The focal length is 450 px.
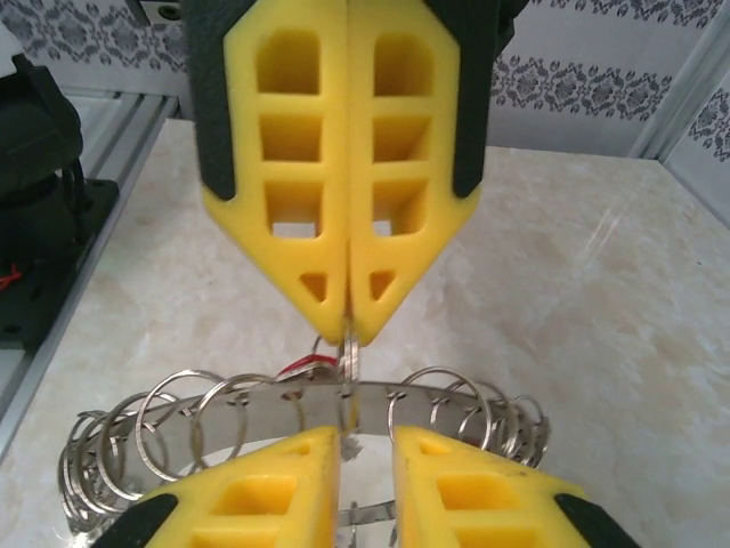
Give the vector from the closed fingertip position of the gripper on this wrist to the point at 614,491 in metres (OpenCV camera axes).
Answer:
(0.166, 0.107, 0.205)

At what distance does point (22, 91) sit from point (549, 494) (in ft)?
1.198

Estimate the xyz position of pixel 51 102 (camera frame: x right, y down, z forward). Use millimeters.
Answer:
(-211, -119, 298)

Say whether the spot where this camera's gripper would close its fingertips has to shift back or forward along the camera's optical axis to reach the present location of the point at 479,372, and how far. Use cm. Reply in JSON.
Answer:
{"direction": "forward", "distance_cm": 25.9}

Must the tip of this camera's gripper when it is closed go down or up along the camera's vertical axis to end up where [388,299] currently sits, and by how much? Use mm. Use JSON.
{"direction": "up", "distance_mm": 31}

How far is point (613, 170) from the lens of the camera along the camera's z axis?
2.071 feet

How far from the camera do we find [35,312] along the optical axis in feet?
1.060

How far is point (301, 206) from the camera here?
0.088 metres

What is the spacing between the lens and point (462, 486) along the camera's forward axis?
0.071 metres

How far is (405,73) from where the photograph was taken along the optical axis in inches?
3.26

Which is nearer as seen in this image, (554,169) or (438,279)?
(438,279)

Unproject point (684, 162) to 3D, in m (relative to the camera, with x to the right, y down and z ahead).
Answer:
(0.485, -0.176, 0.673)

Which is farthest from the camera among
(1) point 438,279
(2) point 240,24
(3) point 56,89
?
(1) point 438,279

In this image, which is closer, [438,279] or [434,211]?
[434,211]

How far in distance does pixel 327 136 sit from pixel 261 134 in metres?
0.012

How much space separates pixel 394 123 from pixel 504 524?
6.5 cm

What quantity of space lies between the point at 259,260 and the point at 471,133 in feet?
0.147

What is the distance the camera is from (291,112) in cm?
7.5

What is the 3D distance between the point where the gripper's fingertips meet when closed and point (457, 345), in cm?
28.6

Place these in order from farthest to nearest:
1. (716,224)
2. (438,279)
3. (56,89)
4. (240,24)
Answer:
(716,224) → (438,279) → (56,89) → (240,24)

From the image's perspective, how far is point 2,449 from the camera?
0.869 ft

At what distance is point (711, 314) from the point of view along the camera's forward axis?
44.0 cm

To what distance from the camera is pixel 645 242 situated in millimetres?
514

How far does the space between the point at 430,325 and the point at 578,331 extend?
13.7 centimetres

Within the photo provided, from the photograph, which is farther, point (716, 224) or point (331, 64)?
point (716, 224)

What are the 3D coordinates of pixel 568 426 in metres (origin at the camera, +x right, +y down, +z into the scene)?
(0.150, 0.109, 0.329)

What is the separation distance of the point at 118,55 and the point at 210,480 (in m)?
0.651
